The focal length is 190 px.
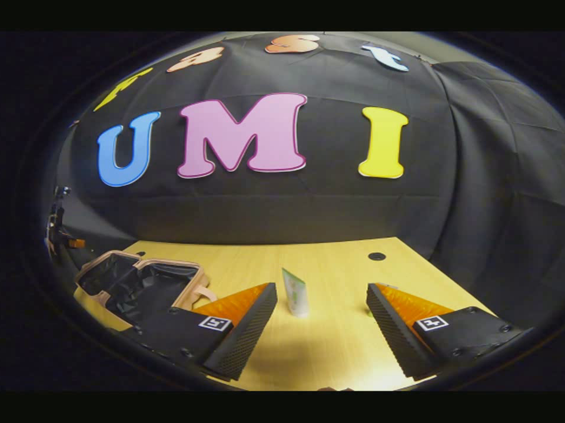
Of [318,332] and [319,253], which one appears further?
[319,253]

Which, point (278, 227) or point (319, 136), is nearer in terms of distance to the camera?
point (319, 136)

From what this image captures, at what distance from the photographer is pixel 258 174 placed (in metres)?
0.518

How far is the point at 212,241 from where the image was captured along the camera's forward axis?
2.113 ft

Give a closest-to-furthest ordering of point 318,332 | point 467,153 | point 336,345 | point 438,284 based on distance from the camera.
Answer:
point 336,345, point 318,332, point 438,284, point 467,153

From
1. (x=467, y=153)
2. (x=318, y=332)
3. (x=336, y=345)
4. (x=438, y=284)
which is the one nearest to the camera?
(x=336, y=345)

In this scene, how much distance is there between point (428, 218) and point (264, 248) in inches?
26.56

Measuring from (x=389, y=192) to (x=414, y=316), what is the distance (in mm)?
583

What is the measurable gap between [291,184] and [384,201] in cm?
32.6

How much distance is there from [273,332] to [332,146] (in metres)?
0.539

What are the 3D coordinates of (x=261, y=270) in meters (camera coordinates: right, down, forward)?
(-0.066, 0.188, 0.506)

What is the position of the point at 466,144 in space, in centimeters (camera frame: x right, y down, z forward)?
(75.3, -34.3, 45.4)

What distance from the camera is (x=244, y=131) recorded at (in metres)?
0.467

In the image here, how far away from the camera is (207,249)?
636 millimetres

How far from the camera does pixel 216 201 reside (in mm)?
557

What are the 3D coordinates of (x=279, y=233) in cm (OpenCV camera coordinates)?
(-1.0, 8.3, 62.1)

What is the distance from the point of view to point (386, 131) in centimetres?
47.7

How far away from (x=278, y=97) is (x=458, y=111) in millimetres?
786

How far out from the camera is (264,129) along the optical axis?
468 millimetres

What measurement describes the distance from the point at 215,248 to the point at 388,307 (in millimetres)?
637

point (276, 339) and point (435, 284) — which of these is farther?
point (435, 284)

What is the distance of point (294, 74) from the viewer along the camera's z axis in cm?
41.8

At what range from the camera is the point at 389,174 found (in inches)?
20.78
